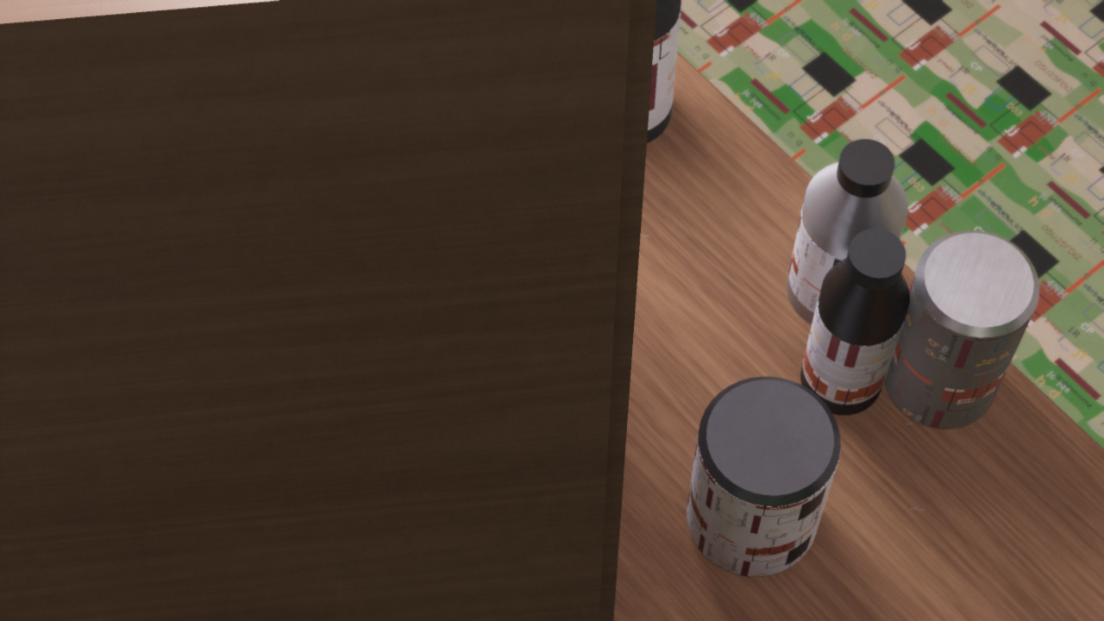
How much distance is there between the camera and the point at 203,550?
2.509 ft

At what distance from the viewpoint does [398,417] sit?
2.216 feet

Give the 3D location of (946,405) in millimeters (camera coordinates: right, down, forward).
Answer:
(223, 54, 1067)

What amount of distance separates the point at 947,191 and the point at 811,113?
0.629 feet

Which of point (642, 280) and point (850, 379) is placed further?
point (642, 280)

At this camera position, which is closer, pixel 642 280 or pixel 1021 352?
pixel 642 280

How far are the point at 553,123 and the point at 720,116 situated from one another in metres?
0.694

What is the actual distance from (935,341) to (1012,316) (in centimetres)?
4.4

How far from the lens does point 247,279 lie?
1.903 ft

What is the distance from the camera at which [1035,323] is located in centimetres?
215.8

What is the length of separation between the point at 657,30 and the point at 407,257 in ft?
1.793

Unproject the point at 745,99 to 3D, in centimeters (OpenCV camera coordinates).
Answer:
(23.7, -25.8, 230.9)

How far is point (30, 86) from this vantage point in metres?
0.484

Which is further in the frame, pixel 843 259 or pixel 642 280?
pixel 642 280

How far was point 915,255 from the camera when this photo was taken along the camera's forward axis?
2.202 m

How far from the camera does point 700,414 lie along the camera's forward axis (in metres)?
1.104

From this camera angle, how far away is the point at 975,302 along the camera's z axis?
99.9cm
